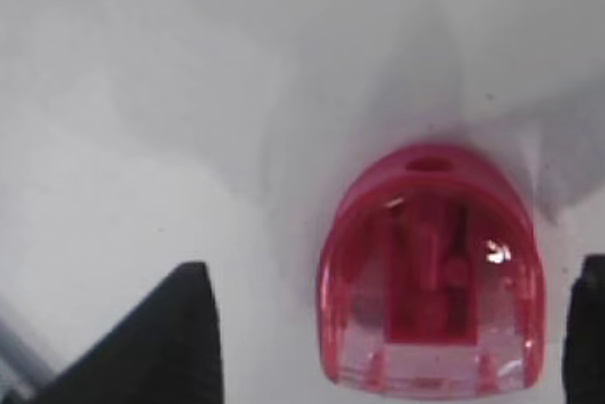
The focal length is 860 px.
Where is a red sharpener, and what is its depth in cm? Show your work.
Location: (429, 271)
Endpoints: (431, 146), (431, 397)
Apparent size = 397 − 146 = 251 px
Real size ≈ 4.1 cm
Depth = focal length × real size ÷ apparent size = 860 × 4.1 ÷ 251 = 14.0 cm
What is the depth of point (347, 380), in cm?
14.1
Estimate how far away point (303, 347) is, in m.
0.16
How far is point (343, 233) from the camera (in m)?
0.13
